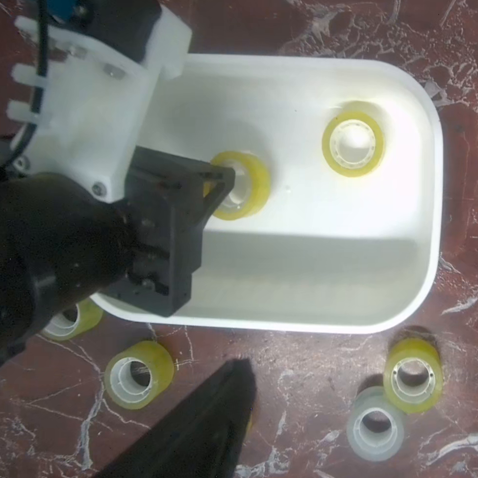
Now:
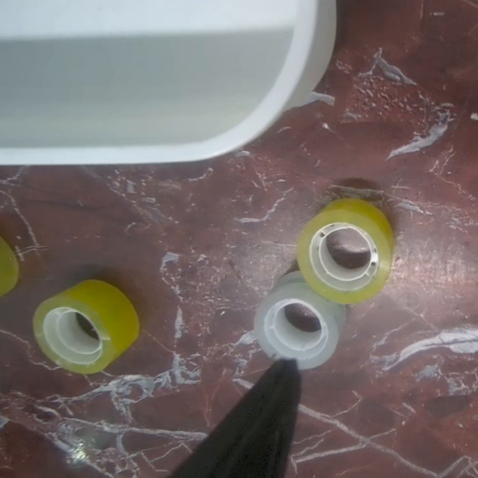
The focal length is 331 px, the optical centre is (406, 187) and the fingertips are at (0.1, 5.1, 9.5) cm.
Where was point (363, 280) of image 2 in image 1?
[423, 396]
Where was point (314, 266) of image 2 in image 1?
[392, 385]
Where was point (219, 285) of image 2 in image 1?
[317, 394]
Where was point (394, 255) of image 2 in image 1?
[442, 378]
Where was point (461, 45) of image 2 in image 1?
out of view
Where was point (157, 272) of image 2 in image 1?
[275, 383]
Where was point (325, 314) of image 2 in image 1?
[396, 419]
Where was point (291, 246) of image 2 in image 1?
[373, 368]
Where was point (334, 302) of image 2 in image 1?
[403, 411]
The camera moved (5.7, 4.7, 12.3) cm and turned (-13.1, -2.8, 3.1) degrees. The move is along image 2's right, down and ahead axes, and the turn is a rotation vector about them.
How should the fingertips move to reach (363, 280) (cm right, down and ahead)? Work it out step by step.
In image 1: (423, 396)
Lens distortion: small
Without the rotation = (423, 396) rotated by (13.1, 2.8, -3.1) degrees = (445, 301)
Shift in x = 445 - 363 = 82 px
Pixels from centre = 445 - 406 = 39 px
Depth = (focal length × move right - pixels from centre × move ahead) / shift = (331 × 5.7 - 39 × 12.3) / 82 = (1886.7 - 479.7) / 82 = 1407 / 82 = 17.2 cm
Right of the camera ≈ -2.3 cm
Down from the camera ≈ 4.5 cm
Offset = (right, down, depth) - fingertips = (-2.3, 4.5, 17.2) - (0.1, 5.1, 9.5) = (-2.4, -0.6, 7.7) cm
Between the fingers? no
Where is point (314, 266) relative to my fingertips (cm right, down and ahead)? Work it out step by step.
In image 1: (392, 385)
Lens distortion: small
Without the rotation = (392, 385) rotated by (13.1, 2.8, -3.1) degrees = (417, 293)
Shift in x = 417 - 314 = 103 px
Pixels from centre = 417 - 406 = 11 px
Depth = (focal length × move right - pixels from centre × move ahead) / shift = (331 × 5.7 - 11 × 12.3) / 103 = (1886.7 - 135.3) / 103 = 1751.4 / 103 = 17.0 cm
Right of the camera ≈ -4.8 cm
Down from the camera ≈ 3.8 cm
Offset = (right, down, depth) - fingertips = (-4.8, 3.8, 17.0) - (0.1, 5.1, 9.5) = (-4.9, -1.3, 7.5) cm
Between the fingers? no
